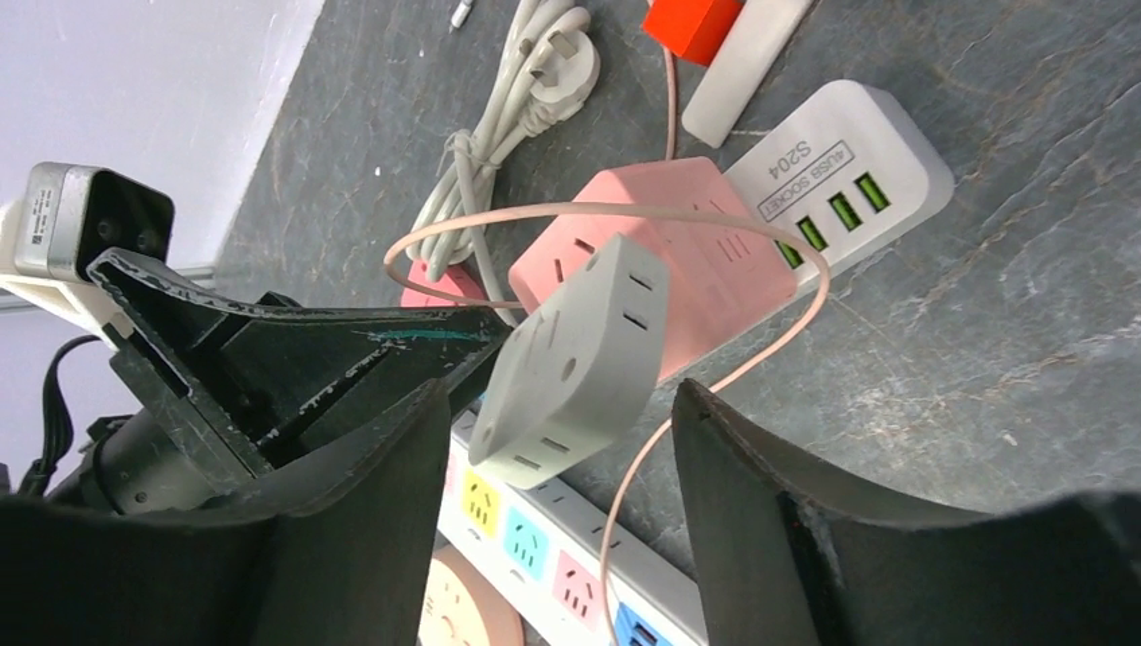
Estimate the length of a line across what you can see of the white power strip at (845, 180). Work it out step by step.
Physical span ≈ 5.1 cm
Endpoints: (790, 116), (895, 238)
Span in pixels = sqrt((895 - 790)^2 + (238 - 116)^2) = 161 px
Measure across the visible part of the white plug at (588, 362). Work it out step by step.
Physical span ≈ 6.5 cm
Endpoints: (480, 472), (668, 283)
Span in pixels = sqrt((668 - 480)^2 + (472 - 283)^2) = 267 px
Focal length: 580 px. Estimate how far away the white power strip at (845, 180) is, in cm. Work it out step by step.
Depth = focal length * physical span / span in pixels = 580 * 5.1 / 161 = 18.4 cm
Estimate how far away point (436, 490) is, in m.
0.13
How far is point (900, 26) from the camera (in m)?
0.19
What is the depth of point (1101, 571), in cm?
3.5
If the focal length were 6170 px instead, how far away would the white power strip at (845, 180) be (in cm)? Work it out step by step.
Depth = focal length * physical span / span in pixels = 6170 * 5.1 / 161 = 195.4 cm
